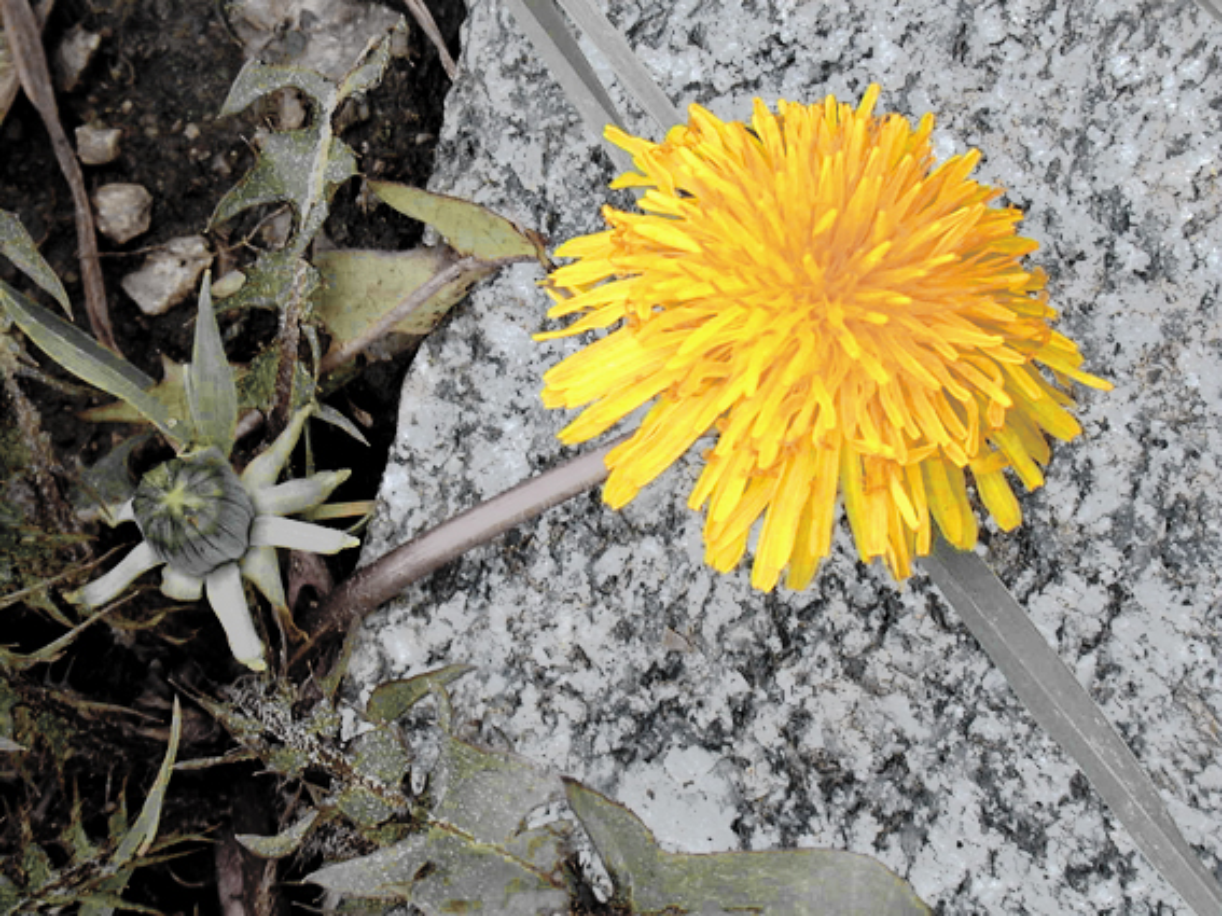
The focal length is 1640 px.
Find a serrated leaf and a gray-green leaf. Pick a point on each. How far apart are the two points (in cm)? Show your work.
Serrated leaf: at (447, 878), depth ≈ 11.5 cm
Gray-green leaf: at (212, 380), depth ≈ 12.5 cm
Difference in the image plane ≈ 4.0 cm
Depth difference = 12.5 − 11.5 = 1.0 cm
Distance = √(difference in the image plane² + depth difference²) = √(4.0² + 1.0²) = 4.1 cm
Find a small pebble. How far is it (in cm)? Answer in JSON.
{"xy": [169, 274], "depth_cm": 14.5}
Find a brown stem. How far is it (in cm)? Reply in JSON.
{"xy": [453, 542], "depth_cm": 12.7}
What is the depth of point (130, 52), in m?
0.148
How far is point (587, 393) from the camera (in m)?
0.112
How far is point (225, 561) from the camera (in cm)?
12.4
